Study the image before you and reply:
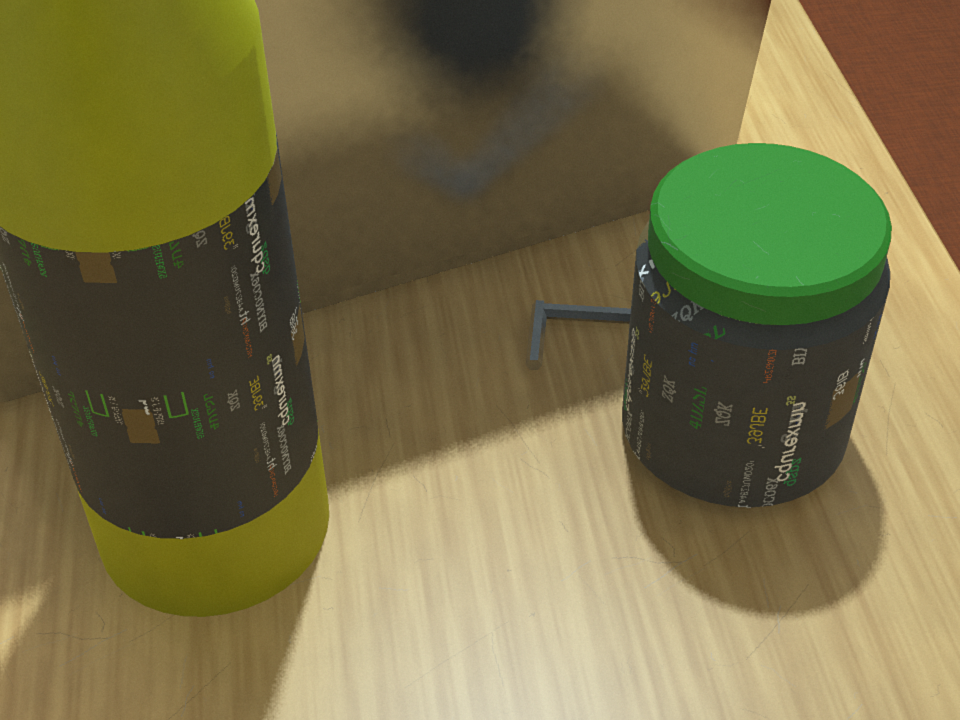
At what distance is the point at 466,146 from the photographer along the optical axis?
19.45 inches

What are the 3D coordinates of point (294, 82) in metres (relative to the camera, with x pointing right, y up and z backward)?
(-0.059, 0.088, -0.440)

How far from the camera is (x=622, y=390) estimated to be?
49.8 cm

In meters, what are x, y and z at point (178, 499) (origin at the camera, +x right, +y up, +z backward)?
(-0.085, -0.039, -0.391)

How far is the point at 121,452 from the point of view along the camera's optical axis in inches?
14.89

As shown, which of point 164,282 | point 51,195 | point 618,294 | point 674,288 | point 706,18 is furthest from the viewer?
point 618,294

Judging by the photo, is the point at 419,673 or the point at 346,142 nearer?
the point at 419,673

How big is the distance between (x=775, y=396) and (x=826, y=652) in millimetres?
80

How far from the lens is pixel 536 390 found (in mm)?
499

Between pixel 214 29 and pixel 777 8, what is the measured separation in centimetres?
43.2

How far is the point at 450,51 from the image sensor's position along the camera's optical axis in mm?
457

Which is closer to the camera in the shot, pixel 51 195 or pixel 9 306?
pixel 51 195

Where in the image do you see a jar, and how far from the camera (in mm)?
(753, 322), 399 mm

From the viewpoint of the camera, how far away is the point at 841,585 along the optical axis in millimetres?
438

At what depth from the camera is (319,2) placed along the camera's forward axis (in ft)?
1.380

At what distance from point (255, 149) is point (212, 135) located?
0.061 ft

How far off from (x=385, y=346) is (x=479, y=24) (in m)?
0.127

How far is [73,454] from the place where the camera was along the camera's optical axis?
394mm
